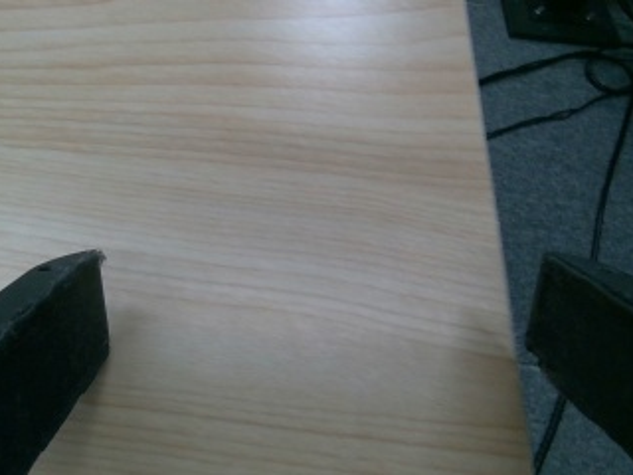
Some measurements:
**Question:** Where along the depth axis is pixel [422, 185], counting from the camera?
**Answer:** 14.6 cm

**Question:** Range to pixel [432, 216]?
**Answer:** 14.1 cm

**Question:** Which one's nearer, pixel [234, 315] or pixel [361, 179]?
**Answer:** pixel [234, 315]

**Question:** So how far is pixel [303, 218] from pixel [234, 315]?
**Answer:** 3.8 cm

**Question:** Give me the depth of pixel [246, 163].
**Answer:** 14.4 cm

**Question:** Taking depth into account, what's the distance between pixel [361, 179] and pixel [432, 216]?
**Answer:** 2.6 cm

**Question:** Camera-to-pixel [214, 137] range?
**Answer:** 14.8 cm

